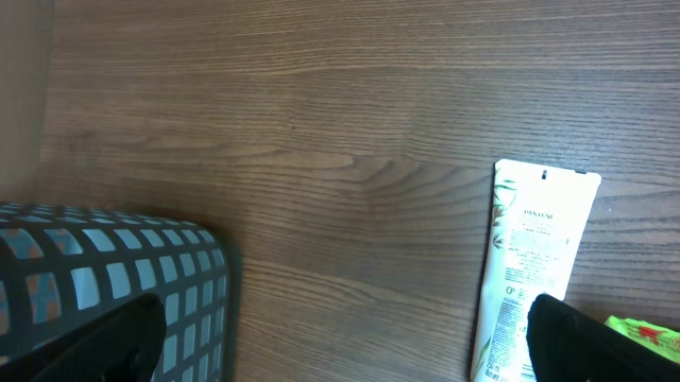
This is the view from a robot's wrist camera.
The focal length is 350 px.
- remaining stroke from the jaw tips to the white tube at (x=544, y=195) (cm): 17.8
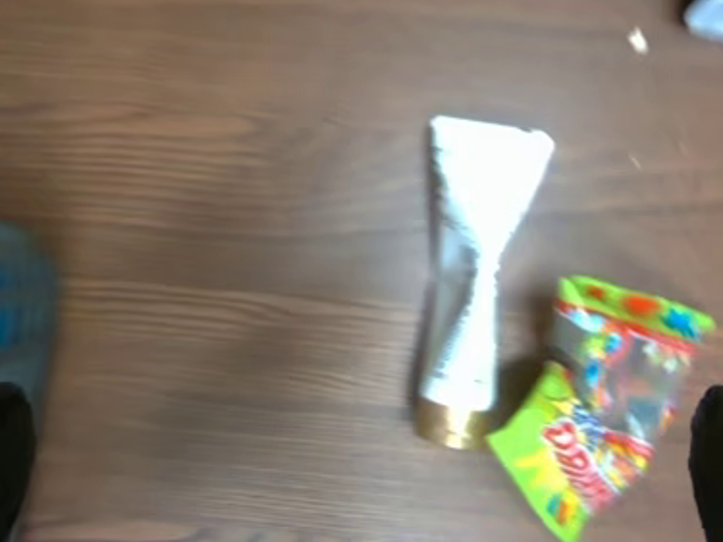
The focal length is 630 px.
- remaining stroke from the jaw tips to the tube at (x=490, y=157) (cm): 33.4
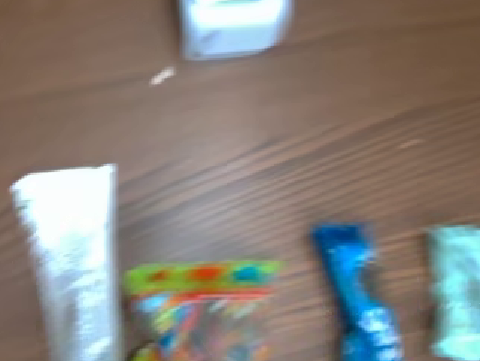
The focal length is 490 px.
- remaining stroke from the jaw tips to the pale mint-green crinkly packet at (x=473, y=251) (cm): 28.8
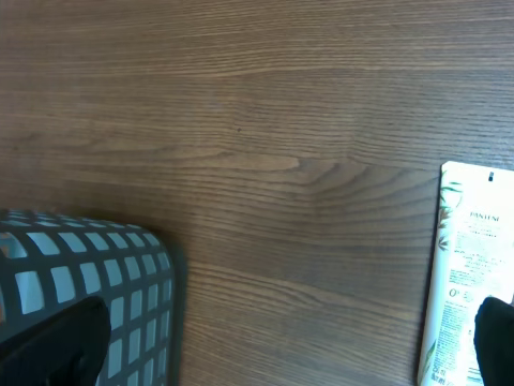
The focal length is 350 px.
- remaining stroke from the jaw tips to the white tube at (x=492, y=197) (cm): 17.9
